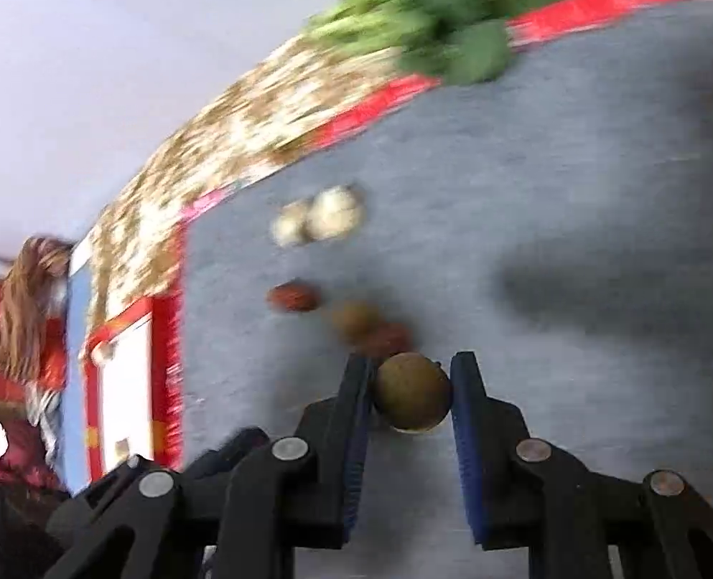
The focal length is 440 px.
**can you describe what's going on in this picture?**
a black two-fingered gripper is holding a small brownish item above a grey surface with a few other small things scattered on it. shiny gold and red decoration runs along the edge, with some green leafy stuff at the top. the picture is a bit blurry.

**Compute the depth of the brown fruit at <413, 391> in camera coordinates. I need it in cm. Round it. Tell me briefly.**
Somewhere near 11 centimeters.

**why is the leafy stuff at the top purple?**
it's not purple, it's green.

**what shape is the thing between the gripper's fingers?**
it looks round, like a little ball.

